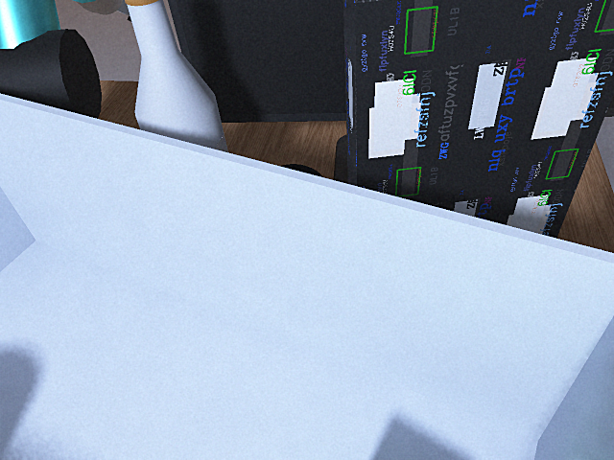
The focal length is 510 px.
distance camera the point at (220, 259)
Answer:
17.9 inches
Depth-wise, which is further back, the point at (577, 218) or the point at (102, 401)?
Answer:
the point at (577, 218)
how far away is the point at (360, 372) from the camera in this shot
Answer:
18.6 inches
